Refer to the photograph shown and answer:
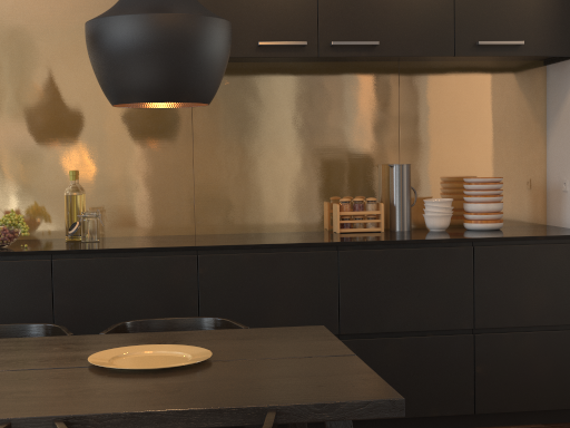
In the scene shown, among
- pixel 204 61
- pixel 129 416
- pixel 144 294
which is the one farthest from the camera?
pixel 144 294

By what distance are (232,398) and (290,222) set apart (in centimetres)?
275

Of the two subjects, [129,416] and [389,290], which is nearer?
[129,416]

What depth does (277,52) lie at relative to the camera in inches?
179

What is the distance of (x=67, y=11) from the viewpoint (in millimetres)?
4878

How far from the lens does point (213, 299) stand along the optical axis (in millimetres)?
4335

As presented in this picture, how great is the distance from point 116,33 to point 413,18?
2.33 m

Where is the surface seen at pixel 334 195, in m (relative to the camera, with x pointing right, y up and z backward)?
(0.26, 0.09, -5.11)

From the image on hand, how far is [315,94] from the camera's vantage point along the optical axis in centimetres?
507

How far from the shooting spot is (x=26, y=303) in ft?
13.9

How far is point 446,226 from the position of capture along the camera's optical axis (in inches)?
196

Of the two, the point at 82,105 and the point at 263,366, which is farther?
the point at 82,105

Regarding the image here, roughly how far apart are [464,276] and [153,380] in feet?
7.37

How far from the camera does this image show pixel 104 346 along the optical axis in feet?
10.1

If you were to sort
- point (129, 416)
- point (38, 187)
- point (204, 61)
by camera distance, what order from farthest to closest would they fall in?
point (38, 187), point (204, 61), point (129, 416)

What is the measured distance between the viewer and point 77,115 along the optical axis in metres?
4.91

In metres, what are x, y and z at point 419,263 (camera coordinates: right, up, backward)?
(0.61, -0.22, -4.46)

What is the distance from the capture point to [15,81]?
4.86 meters

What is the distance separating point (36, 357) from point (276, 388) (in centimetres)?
86

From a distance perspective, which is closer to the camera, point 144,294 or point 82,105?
point 144,294

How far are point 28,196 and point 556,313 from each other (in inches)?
103

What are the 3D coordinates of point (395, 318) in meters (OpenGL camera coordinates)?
(0.50, -0.47, -4.46)

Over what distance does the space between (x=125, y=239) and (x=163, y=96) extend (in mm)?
2243
